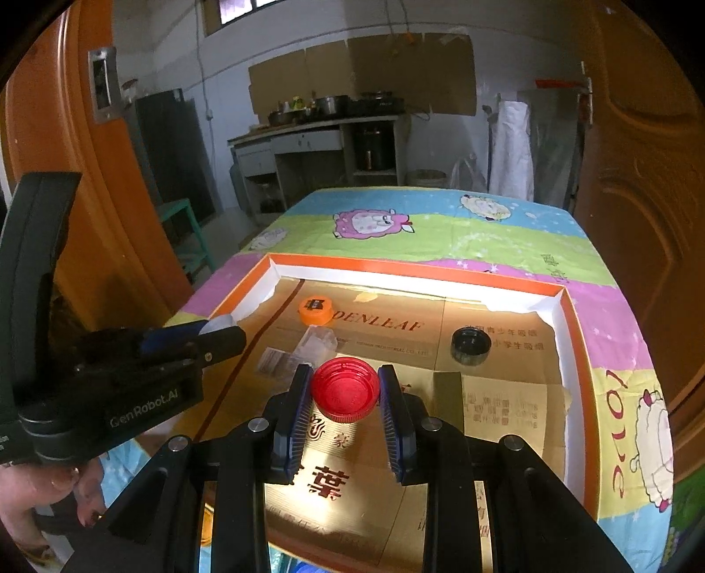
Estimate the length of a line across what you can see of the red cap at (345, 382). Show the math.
Physical size ≈ 3.1 cm
Opposite edges: (345, 356), (345, 423)
Size in pixels = 423 − 356 = 67 px
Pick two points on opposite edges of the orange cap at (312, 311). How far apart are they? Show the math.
Physical size ≈ 3.2 cm
Opposite edges: (298, 311), (334, 311)
Size in pixels = 334 − 298 = 36 px
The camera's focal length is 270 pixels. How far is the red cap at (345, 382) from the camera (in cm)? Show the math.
Depth = focal length × physical size / size in pixels = 270 × 3.1 / 67 = 12.5 cm
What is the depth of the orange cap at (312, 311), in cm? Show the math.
Depth = focal length × physical size / size in pixels = 270 × 3.2 / 36 = 24.0 cm
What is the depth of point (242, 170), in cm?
176.0
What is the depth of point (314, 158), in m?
1.66
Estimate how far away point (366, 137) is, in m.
1.45
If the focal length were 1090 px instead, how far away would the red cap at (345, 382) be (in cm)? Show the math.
Depth = focal length × physical size / size in pixels = 1090 × 3.1 / 67 = 50.4 cm
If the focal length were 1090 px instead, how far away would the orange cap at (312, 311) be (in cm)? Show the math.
Depth = focal length × physical size / size in pixels = 1090 × 3.2 / 36 = 96.9 cm
